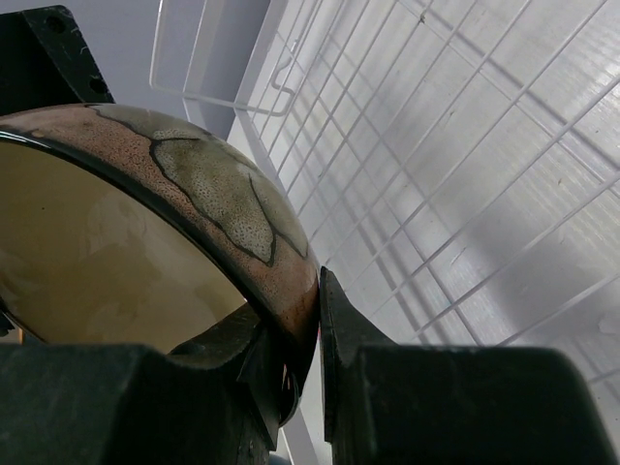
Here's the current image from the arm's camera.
Q: Tell me the distance from the camera to the spot at pixel column 55, row 44. Use cm.
A: 18.5 centimeters.
Q: In terms of distance to the camera, which is greater: the spot at pixel column 82, row 205 or the spot at pixel column 66, row 36?
A: The spot at pixel column 66, row 36 is further away.
Q: what depth is the spot at pixel column 482, row 187 at
Use cm.
A: The camera is 22.2 centimeters from the spot at pixel column 482, row 187.
Q: At what distance from the camera does the spot at pixel column 404, row 338 appear, in cm?
A: That's 27.2 centimeters.
Q: Let me know the depth of the spot at pixel column 103, row 93. Use cm.
A: 19.4 centimeters, roughly.
Q: I need the actual distance from the spot at pixel column 82, row 205 to the spot at pixel column 482, row 187, not the on-screen one. Use cm.
A: My estimate is 20.4 centimeters.
Q: Calculate the distance from the spot at pixel column 66, row 36 to the spot at pixel column 404, row 338. Use cm.
A: Close to 27.0 centimeters.
